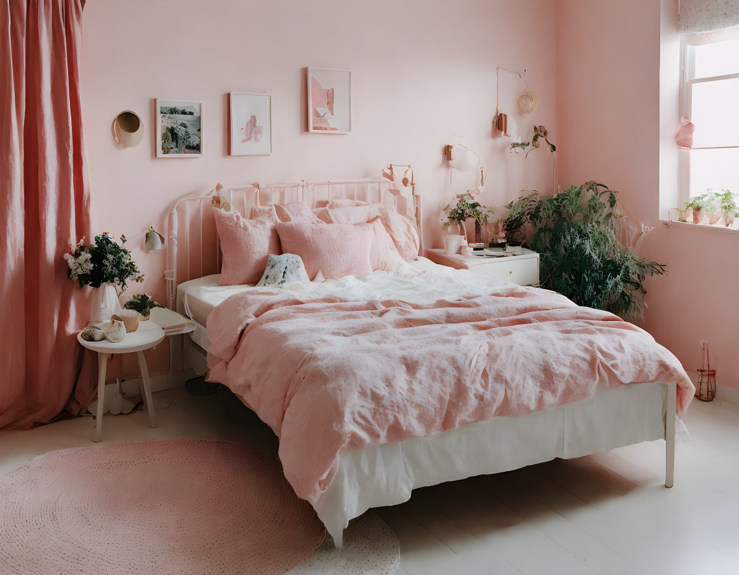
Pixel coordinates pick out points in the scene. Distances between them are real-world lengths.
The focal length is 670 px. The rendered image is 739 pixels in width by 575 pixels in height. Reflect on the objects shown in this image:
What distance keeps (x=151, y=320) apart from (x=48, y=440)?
0.73 meters

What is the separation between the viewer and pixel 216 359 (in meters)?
2.93

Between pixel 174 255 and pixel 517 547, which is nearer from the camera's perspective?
pixel 517 547

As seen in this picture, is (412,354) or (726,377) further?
(726,377)

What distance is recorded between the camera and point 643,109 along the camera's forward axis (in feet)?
13.5

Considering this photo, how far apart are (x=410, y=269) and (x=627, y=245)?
1.53 m

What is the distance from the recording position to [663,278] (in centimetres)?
412

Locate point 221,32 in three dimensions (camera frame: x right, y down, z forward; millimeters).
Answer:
(-799, -1371, 3607)

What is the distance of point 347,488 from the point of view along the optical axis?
2.08 meters

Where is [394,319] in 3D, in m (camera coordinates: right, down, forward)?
(0.10, 0.13, 2.68)

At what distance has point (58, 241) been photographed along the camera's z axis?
126 inches

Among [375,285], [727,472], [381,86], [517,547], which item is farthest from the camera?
[381,86]

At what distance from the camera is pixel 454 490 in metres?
2.67

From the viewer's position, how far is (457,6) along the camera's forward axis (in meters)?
4.37

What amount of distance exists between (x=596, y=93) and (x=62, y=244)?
3444 mm

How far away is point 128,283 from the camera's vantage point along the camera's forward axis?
3574mm

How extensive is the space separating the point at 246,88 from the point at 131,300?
1.32 meters

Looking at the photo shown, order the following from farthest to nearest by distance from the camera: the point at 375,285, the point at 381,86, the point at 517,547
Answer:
the point at 381,86
the point at 375,285
the point at 517,547

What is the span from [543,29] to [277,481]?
3.67m

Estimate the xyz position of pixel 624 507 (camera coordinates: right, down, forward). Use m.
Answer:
(0.96, 0.83, 2.52)

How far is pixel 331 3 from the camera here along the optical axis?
391 cm

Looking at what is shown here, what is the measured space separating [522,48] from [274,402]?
3396mm

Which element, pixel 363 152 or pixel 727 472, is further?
pixel 363 152
